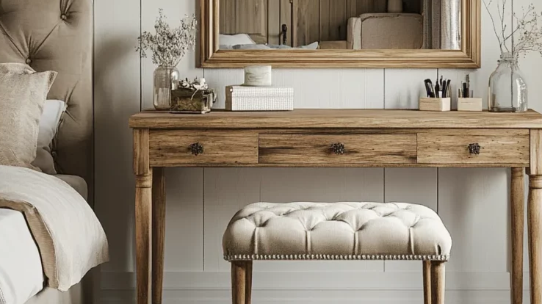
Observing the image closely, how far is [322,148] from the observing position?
8.50 feet

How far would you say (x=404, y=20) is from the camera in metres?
2.98

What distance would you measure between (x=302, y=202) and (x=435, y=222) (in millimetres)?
745

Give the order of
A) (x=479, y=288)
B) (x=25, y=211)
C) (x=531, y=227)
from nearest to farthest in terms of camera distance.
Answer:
(x=25, y=211), (x=531, y=227), (x=479, y=288)

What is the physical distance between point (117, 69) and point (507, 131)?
155cm

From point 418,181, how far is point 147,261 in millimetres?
1096

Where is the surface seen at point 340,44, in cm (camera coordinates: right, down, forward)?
(27, -43, 302)

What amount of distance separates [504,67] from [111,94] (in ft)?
5.08

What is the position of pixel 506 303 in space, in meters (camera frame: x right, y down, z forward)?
(0.94, 0.61, 3.04)

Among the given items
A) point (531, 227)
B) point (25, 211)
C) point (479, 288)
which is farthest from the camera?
point (479, 288)

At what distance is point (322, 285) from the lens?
311 cm

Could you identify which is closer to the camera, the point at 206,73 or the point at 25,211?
the point at 25,211

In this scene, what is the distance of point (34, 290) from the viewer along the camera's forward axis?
7.07 ft

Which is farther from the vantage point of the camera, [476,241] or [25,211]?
[476,241]

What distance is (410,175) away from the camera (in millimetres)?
3053

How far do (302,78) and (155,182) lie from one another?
70 centimetres

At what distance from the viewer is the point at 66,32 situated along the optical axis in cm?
300

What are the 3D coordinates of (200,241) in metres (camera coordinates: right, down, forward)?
(-0.28, 0.36, 3.16)

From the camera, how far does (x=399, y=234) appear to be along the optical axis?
225 cm

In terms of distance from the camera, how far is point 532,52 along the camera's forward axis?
2976 mm

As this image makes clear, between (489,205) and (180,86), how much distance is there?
4.30 feet

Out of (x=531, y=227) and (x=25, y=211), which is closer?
(x=25, y=211)

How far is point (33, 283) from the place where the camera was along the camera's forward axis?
2.12 m
